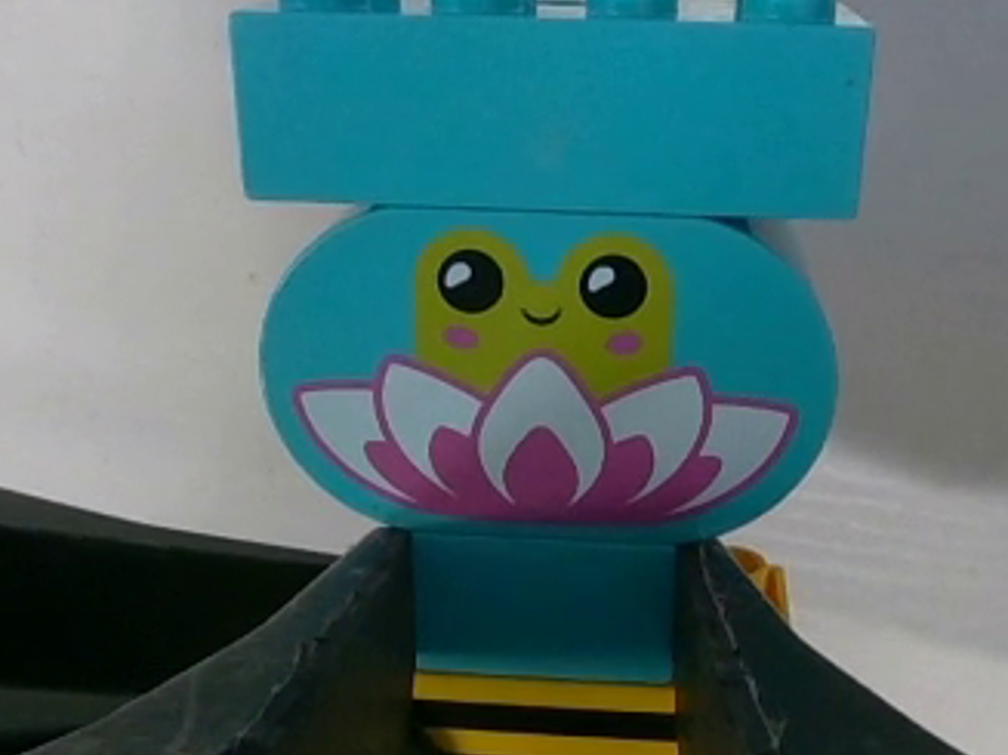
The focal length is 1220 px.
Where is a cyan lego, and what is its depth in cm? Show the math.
Pixel: (636, 100)
Edge pixels: (236, 69), (868, 92)
Size in pixels = √((868 - 236)² + (92 - 69)²) = 632 px
True size ≈ 6.3 cm
Depth = focal length × true size / size in pixels = 1220 × 6.3 / 632 = 12.2 cm
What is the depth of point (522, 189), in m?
0.123
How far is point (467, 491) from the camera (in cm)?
13.7
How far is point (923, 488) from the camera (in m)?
0.229
